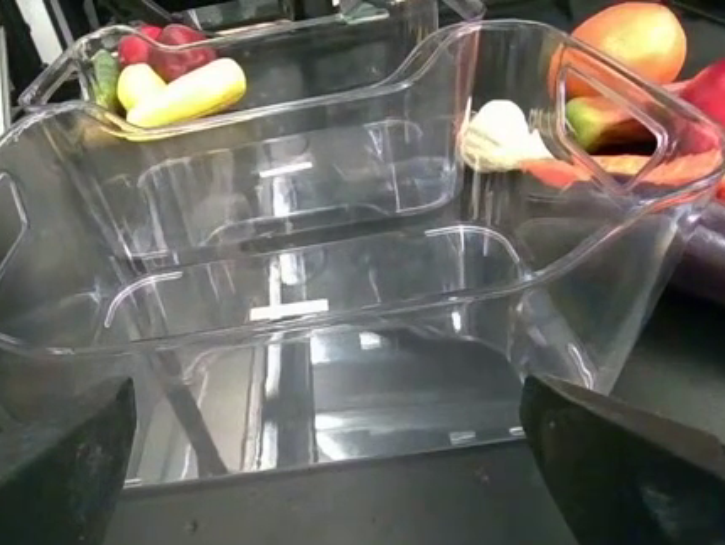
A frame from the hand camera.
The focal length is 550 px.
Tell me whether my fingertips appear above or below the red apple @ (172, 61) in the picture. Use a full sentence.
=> In the picture, the fingertips are below the red apple @ (172, 61).
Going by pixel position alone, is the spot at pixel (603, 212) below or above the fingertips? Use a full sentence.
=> The spot at pixel (603, 212) appears above the fingertips in the image.
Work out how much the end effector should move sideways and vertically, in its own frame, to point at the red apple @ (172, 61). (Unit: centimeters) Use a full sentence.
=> To center the red apple @ (172, 61) on the tool axis, the gripper moves 10.3 centimeters left and 8.5 centimeters up.
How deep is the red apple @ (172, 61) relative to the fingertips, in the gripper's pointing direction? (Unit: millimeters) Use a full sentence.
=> Measured along the approach axis, the fingertips are short of the red apple @ (172, 61) by 371 millimeters.
